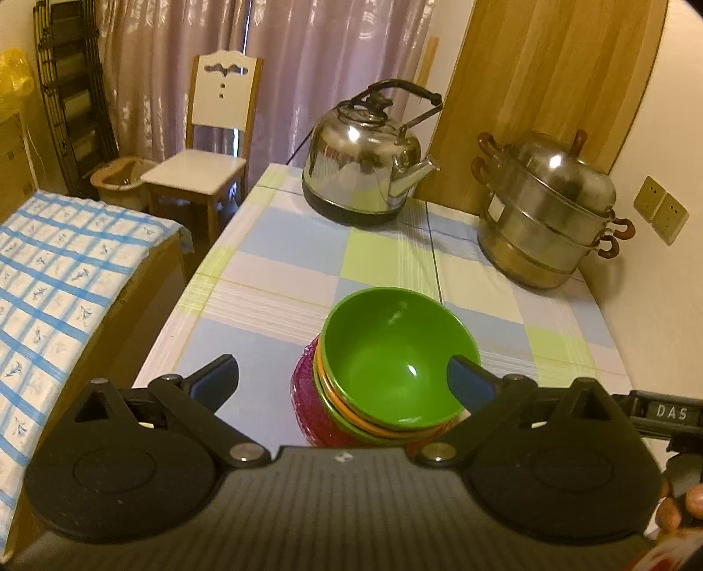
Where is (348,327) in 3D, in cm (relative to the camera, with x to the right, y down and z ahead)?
(0.5, 4.7, 31.7)

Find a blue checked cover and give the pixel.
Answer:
[57, 272]

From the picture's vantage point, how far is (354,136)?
54.6 centimetres

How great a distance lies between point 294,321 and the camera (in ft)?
1.453

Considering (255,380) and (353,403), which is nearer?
(353,403)

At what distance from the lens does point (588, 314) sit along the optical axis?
59.6cm

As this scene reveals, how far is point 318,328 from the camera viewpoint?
1.457ft

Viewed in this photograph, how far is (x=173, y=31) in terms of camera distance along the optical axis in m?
1.160

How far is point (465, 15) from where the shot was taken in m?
0.517

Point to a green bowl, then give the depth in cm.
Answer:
(400, 364), 33.8 cm

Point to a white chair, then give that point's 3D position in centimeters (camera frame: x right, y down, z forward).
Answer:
[206, 162], at (-66.5, -56.8, 143.0)

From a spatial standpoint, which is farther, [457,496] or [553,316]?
[553,316]

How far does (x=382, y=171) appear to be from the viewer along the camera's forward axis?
22.36 inches

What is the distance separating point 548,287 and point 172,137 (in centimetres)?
187.9

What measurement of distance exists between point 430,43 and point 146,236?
107.5cm

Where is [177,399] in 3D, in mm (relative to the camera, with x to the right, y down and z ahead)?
(-46, 33, 78)

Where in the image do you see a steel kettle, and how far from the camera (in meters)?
(364, 167), 0.563 meters

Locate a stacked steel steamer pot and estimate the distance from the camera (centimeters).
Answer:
[548,211], 50.0 centimeters

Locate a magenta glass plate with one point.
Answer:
(307, 408)

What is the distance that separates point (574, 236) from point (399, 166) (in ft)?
1.193

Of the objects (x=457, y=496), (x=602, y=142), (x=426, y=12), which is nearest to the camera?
(x=457, y=496)

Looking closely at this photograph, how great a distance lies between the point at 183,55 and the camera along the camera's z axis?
48.91 inches

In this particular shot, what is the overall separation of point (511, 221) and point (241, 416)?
1.840ft
